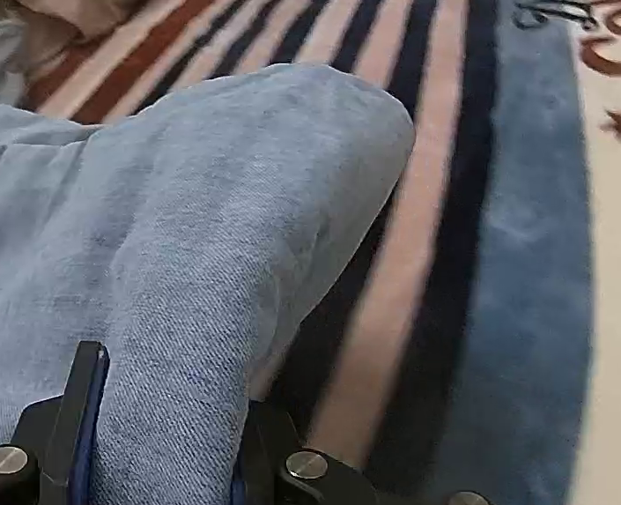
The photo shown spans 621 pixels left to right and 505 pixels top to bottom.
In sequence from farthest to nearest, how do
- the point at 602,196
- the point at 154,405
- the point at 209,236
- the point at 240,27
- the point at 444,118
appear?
the point at 240,27 > the point at 444,118 > the point at 602,196 > the point at 209,236 > the point at 154,405

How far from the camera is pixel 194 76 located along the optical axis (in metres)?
0.56

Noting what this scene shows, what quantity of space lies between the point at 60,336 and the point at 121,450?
0.05m

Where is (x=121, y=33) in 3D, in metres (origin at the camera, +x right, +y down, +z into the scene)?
(-0.272, -0.334, 0.738)

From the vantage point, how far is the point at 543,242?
0.29 metres

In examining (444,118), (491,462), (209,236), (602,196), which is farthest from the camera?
(444,118)

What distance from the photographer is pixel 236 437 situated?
89 millimetres

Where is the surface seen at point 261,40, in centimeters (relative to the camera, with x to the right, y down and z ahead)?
(-4.7, -23.6, 57.5)

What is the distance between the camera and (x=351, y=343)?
0.926 feet

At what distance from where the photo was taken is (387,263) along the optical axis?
1.029 feet

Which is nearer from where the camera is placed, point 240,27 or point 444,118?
point 444,118

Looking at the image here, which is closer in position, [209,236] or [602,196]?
[209,236]

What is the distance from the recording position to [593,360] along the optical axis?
9.20 inches

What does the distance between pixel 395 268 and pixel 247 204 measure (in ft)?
0.67

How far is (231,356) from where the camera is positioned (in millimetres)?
95

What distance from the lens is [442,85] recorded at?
0.41 m

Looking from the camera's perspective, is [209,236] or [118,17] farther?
[118,17]

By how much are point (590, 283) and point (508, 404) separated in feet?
0.27

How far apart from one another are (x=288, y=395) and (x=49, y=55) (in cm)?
73.0

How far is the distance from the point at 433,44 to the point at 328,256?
15.74 inches

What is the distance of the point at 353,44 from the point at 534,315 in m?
0.34

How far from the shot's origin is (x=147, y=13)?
0.77 m

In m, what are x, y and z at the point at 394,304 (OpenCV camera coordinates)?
(0.046, 0.028, 0.293)
